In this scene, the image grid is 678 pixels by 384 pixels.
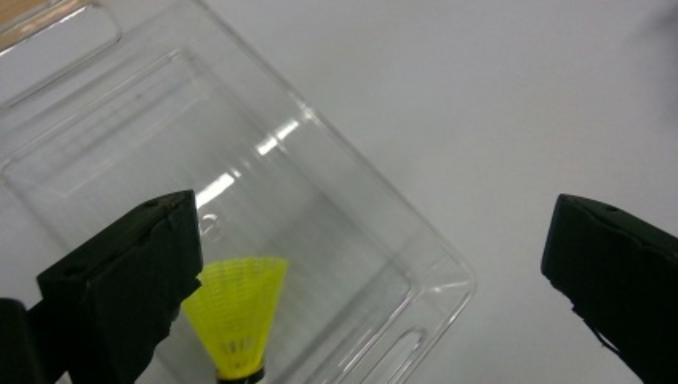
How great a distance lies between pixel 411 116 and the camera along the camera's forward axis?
0.905 ft

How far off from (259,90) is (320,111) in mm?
48

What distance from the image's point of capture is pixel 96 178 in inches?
9.03

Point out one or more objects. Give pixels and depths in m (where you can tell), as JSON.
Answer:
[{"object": "yellow shuttlecock", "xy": [235, 312], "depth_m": 0.195}, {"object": "clear plastic tray", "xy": [320, 199]}]

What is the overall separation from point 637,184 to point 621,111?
68 millimetres

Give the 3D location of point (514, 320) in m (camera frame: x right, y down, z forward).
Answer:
(0.124, 0.091, 0.244)

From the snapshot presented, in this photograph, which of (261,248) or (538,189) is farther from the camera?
(538,189)

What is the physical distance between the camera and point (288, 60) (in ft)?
0.898

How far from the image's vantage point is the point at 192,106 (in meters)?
0.252

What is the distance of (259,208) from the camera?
0.239 metres

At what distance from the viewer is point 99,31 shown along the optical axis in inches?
10.11

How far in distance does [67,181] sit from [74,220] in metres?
0.027

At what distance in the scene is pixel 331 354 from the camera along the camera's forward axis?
222 mm

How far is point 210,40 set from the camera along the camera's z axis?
0.268 metres

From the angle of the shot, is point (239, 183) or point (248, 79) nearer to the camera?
point (239, 183)

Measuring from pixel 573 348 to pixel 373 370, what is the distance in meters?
0.147

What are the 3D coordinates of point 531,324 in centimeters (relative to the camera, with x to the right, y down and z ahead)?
(13.7, 9.4, 24.6)

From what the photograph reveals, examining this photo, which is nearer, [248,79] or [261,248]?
[261,248]
